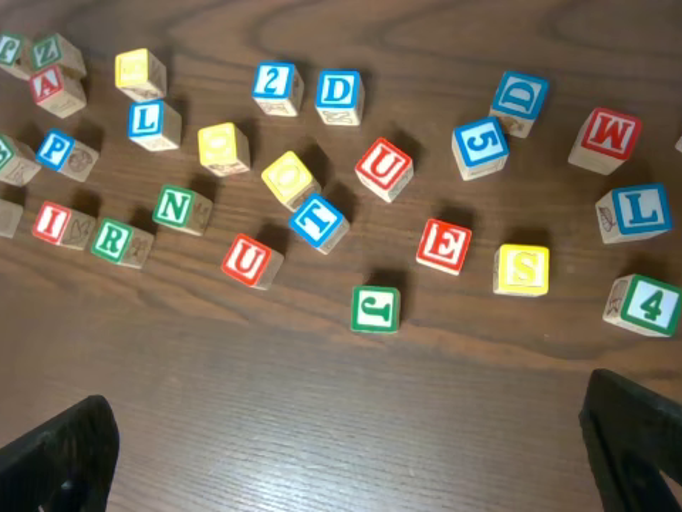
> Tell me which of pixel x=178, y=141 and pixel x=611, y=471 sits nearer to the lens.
Pixel x=611, y=471 is closest.
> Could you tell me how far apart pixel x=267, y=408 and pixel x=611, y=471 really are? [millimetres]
Just about 287mm.
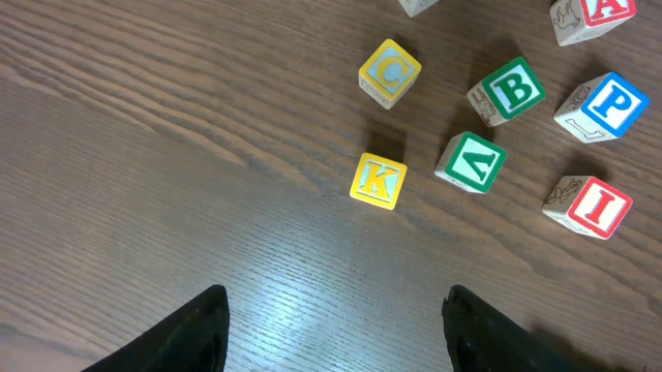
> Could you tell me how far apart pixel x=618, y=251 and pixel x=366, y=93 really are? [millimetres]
Just about 209mm.
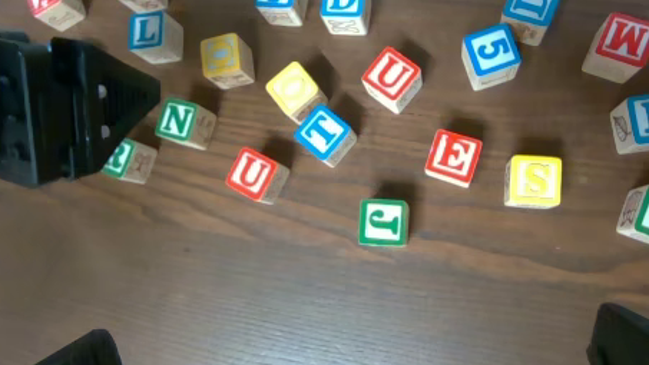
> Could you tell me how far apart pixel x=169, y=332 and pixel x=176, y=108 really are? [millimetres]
Just about 173mm.
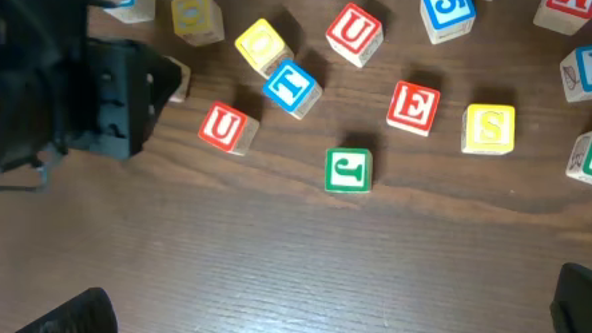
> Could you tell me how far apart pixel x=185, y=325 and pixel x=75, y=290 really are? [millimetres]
Just about 106mm.
